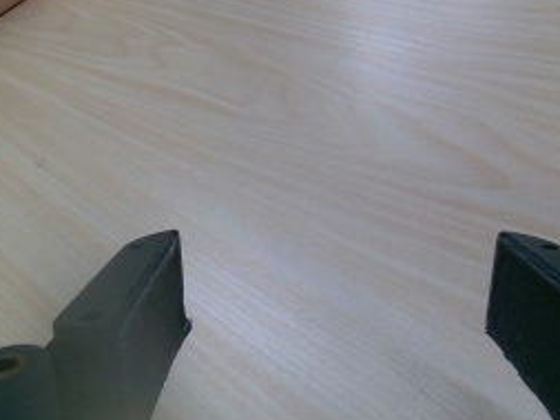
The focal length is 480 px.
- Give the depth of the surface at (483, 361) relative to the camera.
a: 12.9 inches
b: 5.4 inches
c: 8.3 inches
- b
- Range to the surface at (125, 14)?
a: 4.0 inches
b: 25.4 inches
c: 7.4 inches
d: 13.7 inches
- d
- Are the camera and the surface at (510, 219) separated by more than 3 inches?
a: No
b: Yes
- b
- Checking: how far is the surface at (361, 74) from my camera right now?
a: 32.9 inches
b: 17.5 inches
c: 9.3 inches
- c
